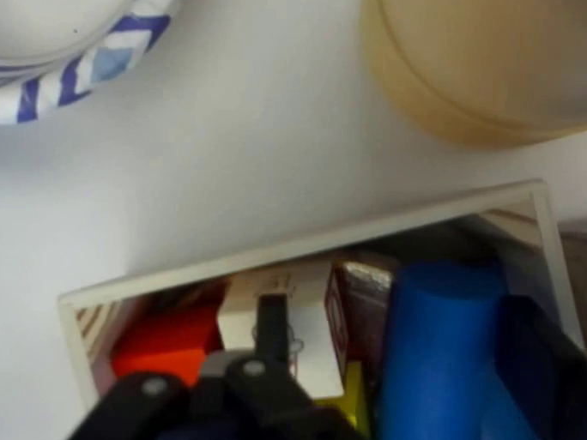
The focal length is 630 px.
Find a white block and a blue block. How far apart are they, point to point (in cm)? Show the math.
White block: pixel (315, 319), depth ≈ 16.7 cm
Blue block: pixel (440, 362), depth ≈ 16.8 cm
Difference in the image plane ≈ 3.5 cm
Depth difference = 16.8 - 16.7 = 0.1 cm
Straight-line distance = sqrt(difference in the image plane^2 + depth difference^2) = sqrt(3.5^2 + 0.1^2) = 3.5 cm
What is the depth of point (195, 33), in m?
0.220
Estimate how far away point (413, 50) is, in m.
0.163
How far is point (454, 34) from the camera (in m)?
0.139
